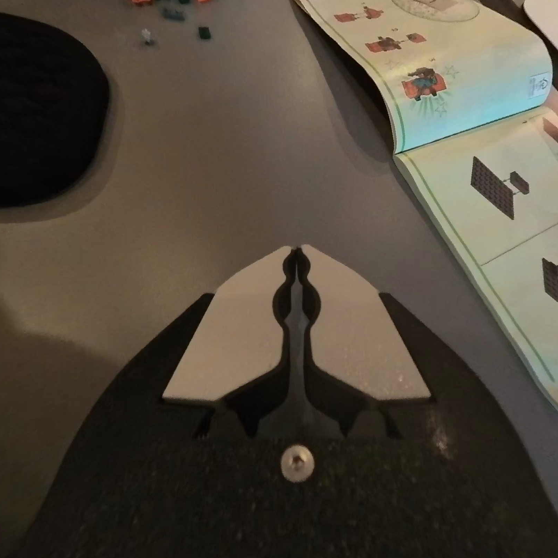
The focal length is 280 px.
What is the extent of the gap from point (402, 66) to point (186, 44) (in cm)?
16.6

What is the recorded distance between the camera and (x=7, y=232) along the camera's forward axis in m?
0.160

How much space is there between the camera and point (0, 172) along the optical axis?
0.154 metres

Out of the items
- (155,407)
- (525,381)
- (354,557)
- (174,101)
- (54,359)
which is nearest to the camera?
(354,557)

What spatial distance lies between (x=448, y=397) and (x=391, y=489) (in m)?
0.027

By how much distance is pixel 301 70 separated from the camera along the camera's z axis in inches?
8.61

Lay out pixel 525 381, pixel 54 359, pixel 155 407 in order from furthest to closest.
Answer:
1. pixel 525 381
2. pixel 54 359
3. pixel 155 407

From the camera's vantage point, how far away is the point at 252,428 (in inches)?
5.66

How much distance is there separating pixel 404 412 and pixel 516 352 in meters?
0.170

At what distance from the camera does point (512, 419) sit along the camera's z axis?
0.161 m

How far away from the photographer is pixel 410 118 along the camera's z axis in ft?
0.633

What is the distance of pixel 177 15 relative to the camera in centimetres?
21.6

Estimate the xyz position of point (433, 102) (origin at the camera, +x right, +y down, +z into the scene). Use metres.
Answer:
(0.116, -0.132, 0.196)

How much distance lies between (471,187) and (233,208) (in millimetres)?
178

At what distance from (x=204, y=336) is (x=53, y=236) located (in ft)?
0.447

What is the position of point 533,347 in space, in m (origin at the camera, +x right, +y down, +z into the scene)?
(0.164, 0.044, 0.171)

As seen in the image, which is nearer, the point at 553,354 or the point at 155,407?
the point at 155,407

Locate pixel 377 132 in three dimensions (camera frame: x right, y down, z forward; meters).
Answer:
(0.079, -0.116, 0.210)

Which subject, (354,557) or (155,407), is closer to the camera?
(354,557)

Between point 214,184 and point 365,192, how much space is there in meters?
0.104

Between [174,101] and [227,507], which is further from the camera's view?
[174,101]

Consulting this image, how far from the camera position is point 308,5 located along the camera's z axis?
0.762 feet

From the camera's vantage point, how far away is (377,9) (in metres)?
0.237
